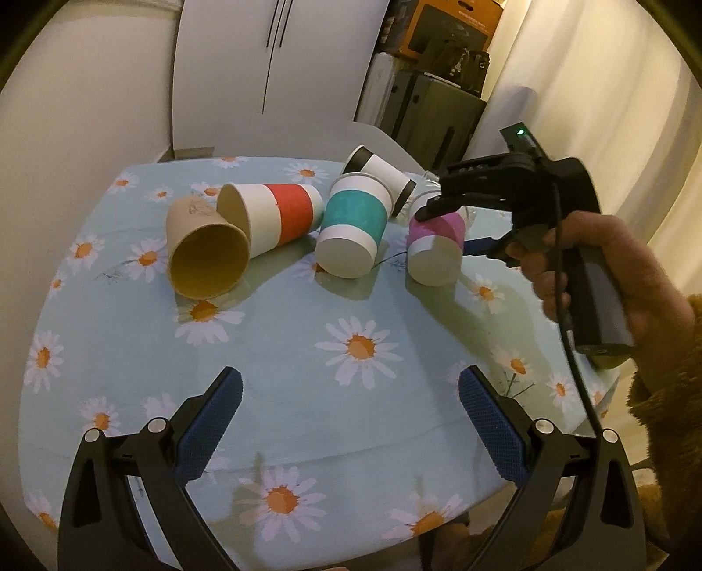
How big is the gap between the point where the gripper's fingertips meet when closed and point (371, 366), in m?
0.08

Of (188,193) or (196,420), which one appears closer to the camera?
(196,420)

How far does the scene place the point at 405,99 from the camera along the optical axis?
3.018ft

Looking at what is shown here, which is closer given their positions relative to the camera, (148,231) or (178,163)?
(148,231)

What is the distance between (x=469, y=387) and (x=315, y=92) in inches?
59.25

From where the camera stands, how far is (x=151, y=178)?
297 millimetres

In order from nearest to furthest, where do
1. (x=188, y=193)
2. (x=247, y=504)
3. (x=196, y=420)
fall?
(x=196, y=420), (x=247, y=504), (x=188, y=193)

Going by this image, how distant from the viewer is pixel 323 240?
0.23 metres

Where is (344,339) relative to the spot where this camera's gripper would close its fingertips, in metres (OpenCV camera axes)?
(-0.006, 0.002, 0.088)

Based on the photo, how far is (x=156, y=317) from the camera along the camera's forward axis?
18.2 cm

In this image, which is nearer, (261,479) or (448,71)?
(261,479)

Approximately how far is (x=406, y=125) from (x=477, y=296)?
0.97 metres

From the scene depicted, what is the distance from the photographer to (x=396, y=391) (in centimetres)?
19.9

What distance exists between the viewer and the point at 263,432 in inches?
6.10

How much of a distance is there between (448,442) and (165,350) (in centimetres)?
22.8

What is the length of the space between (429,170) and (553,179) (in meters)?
1.08

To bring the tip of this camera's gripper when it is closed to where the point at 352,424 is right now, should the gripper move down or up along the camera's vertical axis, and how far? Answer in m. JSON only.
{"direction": "down", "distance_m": 0.056}

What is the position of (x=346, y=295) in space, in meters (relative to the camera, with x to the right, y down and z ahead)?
(-0.006, 0.001, 0.248)

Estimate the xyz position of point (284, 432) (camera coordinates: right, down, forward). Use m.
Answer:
(-0.045, 0.091, 0.159)

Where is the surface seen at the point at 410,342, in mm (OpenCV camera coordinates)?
(51, 42, 232)

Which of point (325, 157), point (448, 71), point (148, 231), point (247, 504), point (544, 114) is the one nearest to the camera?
point (247, 504)

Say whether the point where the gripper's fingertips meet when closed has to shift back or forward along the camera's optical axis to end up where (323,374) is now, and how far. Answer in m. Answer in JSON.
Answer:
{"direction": "forward", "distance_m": 0.064}

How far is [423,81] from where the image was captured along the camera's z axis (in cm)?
80.0

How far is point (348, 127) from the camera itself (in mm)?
731

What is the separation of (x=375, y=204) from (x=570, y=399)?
31.8cm

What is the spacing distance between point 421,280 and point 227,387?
0.22m

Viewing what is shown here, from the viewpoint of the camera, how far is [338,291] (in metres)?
0.25
